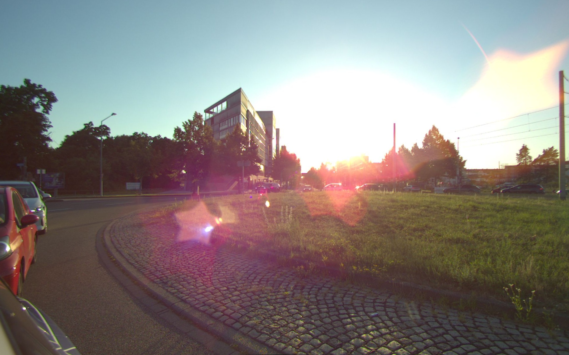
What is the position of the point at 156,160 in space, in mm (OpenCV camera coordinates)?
(-18010, -2259, 43034)

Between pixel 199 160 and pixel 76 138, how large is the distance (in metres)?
33.7

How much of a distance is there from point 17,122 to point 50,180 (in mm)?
12596

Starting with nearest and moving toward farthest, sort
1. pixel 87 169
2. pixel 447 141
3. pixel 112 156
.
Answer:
pixel 87 169, pixel 447 141, pixel 112 156

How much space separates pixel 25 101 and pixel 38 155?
42.1 feet

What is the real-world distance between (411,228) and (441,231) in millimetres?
739

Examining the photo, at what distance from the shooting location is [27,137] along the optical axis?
38.2 m

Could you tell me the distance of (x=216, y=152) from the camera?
52547 mm

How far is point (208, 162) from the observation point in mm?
46851

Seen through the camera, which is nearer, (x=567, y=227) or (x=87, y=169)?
(x=567, y=227)

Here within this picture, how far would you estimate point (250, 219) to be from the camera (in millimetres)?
9268

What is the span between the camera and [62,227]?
10.2m

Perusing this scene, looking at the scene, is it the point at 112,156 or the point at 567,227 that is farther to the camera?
the point at 112,156

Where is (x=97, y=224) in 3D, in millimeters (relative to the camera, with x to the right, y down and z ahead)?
(-6596, 1682, 10668)

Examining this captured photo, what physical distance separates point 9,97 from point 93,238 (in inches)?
1761

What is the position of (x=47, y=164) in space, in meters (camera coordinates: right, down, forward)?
(-35.33, -1.82, 44.85)

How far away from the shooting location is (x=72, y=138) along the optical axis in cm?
6130

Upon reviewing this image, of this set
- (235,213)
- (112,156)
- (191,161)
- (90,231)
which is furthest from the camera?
(112,156)

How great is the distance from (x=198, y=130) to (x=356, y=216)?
142 ft

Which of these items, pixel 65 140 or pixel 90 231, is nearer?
pixel 90 231

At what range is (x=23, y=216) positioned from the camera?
4679mm

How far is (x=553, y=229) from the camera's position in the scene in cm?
650

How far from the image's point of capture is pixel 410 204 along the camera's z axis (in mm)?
12937
